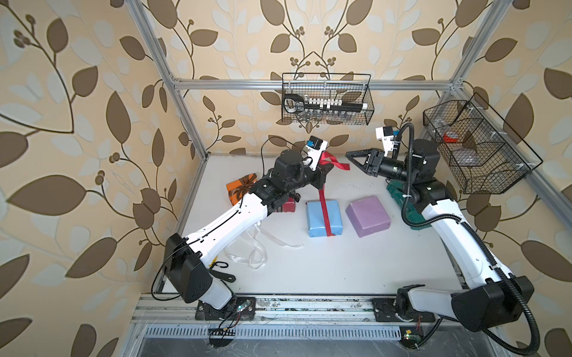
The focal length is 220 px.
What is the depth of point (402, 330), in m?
0.717
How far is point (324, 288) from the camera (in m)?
0.793
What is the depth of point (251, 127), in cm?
112.2
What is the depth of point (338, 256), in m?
0.877
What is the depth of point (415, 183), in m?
0.553
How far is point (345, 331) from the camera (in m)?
0.716
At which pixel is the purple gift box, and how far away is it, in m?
(367, 215), 0.899 m
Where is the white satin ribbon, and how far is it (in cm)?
(257, 256), 87.0 cm
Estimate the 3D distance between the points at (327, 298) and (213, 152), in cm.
95.4
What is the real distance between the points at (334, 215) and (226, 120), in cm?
69.1
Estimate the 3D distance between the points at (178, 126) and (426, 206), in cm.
107.0
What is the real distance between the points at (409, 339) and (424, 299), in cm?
24.6
